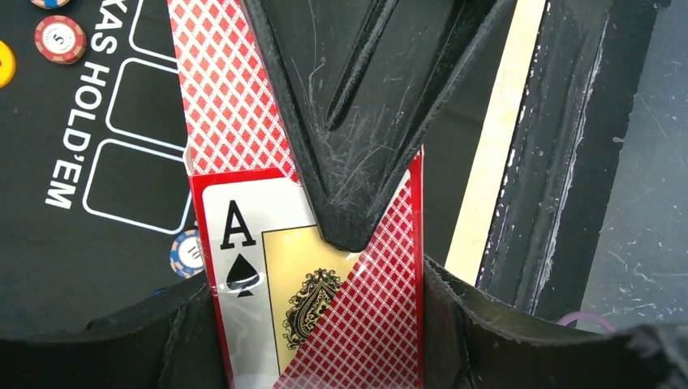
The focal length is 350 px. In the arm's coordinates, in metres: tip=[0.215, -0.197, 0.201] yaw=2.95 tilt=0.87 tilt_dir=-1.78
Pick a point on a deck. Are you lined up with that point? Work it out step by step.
Deck: pixel (268, 268)
Spot straight below the gripper: (330, 254)
Error right in the picture ≈ -0.016 m
Error up in the picture ≈ 0.003 m
Picture right, in the arm's axes = (cos(yaw), sin(yaw)) = (cos(2.95), sin(2.95)) = (-0.982, 0.190)
Picture up, in the arm's axes = (-sin(yaw), cos(yaw)) = (-0.190, -0.982)
Move = error right * picture right + error up * picture up = -0.016 * (-0.982, 0.190) + 0.003 * (-0.190, -0.982) = (0.015, -0.006) m
Goal = tip + move = (0.215, -0.197) + (0.015, -0.006) = (0.230, -0.203) m
Distance to move = sqrt(0.015^2 + (-0.006)^2) = 0.016 m
Lined up (within 0.02 m)? 0.016 < 0.02, so yes
